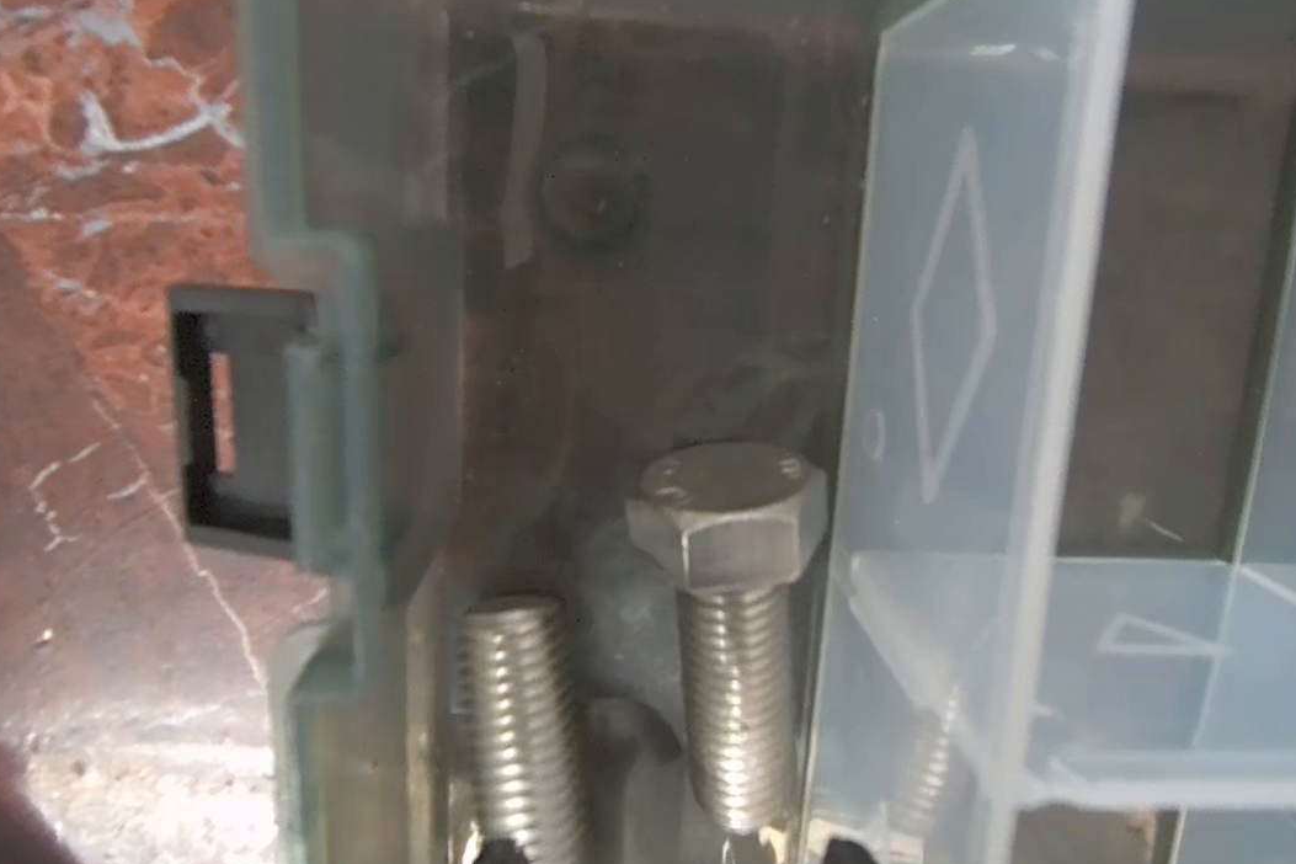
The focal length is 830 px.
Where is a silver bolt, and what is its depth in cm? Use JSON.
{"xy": [730, 507], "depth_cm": 10.2}
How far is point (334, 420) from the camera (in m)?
0.07
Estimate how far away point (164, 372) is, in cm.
11.8
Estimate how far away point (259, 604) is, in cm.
12.5
